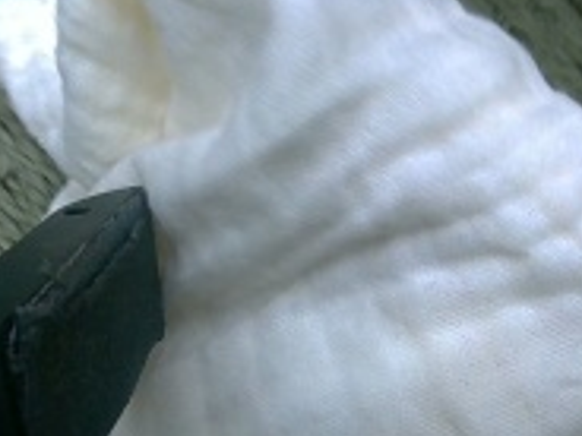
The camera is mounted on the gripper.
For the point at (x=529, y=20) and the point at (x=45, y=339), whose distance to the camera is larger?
Probably the point at (x=529, y=20).
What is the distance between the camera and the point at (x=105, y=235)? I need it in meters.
0.090 metres or so.
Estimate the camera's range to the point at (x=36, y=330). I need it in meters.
About 0.072 metres from the camera.
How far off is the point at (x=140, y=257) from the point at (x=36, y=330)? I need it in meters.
My estimate is 0.027 metres.
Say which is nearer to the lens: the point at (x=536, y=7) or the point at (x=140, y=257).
Closer: the point at (x=140, y=257)
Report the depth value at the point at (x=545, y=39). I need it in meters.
0.148 metres, roughly.
